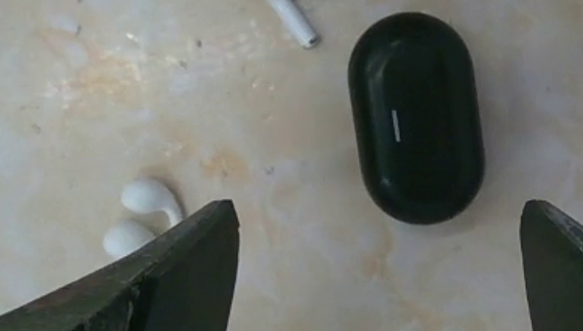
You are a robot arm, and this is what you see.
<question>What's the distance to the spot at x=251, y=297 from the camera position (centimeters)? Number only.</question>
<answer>23.7</answer>
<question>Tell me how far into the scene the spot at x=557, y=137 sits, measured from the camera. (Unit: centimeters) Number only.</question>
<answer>21.9</answer>
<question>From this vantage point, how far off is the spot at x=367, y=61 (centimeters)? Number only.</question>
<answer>20.3</answer>
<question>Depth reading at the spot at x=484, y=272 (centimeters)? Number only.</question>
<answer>22.8</answer>
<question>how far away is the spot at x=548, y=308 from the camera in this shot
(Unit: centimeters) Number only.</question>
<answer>12.2</answer>
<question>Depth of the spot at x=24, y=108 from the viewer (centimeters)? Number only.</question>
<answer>23.6</answer>
